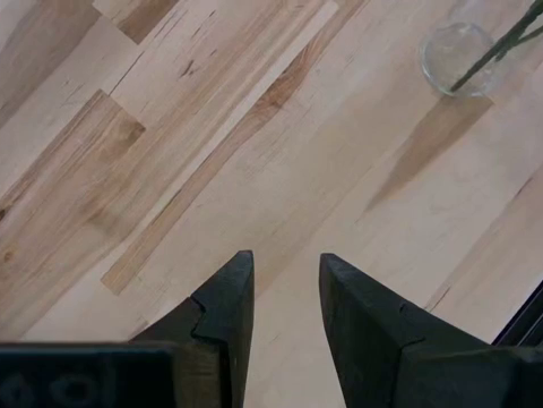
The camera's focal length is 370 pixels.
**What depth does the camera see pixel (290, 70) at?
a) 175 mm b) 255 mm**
b

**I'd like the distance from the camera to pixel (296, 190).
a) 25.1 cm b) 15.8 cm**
a

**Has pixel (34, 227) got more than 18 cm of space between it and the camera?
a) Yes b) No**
a

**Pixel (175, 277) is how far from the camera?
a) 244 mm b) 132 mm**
a

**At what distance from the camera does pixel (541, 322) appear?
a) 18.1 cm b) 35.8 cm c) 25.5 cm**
c

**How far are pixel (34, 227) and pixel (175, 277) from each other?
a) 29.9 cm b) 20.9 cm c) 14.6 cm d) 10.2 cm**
d

